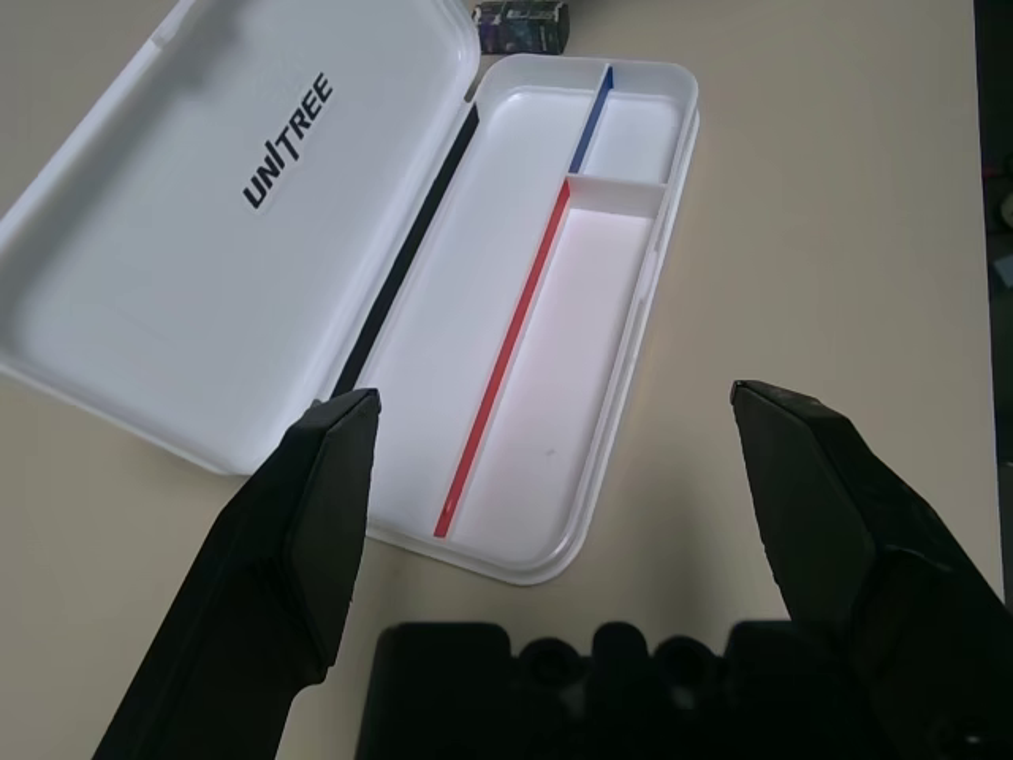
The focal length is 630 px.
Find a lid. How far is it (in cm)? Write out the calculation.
Pixel: (198, 252)
Opposite edges: (89, 116), (391, 263)
Size in the image = sqrt((391 - 89)**2 + (263 - 116)**2) = 336 px
True size ~ 9.3 cm
Distance from the camera = focal length * true size / size in the image = 630 * 9.3 / 336 = 17.4 cm
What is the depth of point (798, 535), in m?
0.096
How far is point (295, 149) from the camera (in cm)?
19.4
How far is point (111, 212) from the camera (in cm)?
15.2
